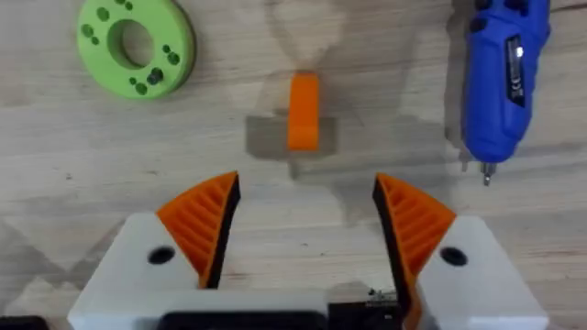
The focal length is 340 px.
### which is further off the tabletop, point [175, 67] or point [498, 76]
Point [498, 76] is higher.

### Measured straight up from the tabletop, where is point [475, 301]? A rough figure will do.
Its height is 23 cm.

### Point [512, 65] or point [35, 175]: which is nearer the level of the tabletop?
Point [35, 175] is lower.

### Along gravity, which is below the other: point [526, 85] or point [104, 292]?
Point [526, 85] is lower.

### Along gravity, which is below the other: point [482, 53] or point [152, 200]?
Point [152, 200] is lower.

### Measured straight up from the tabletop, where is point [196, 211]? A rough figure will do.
It's 19 cm up.

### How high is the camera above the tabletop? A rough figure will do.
It's 29 cm up.

